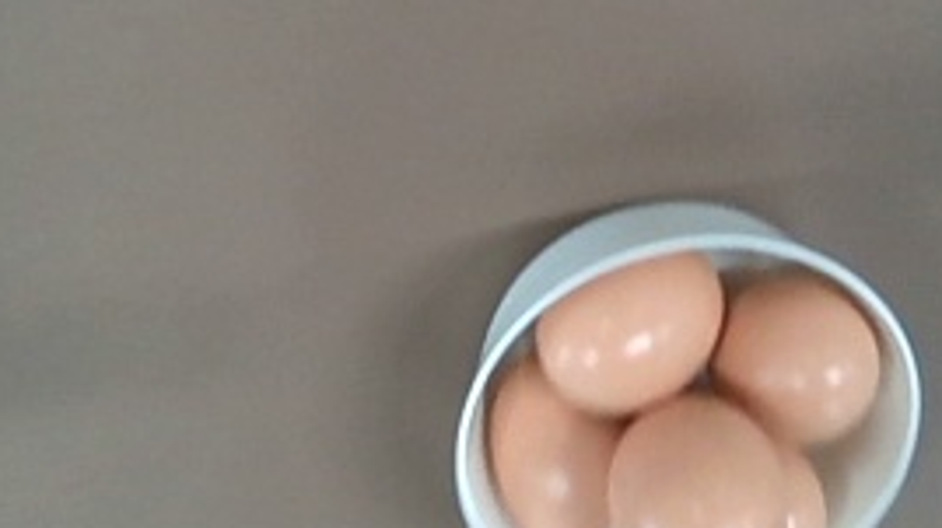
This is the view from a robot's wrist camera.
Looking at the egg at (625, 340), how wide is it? 3.3 cm
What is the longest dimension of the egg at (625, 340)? 4.7 cm
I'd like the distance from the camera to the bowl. 35.2 cm
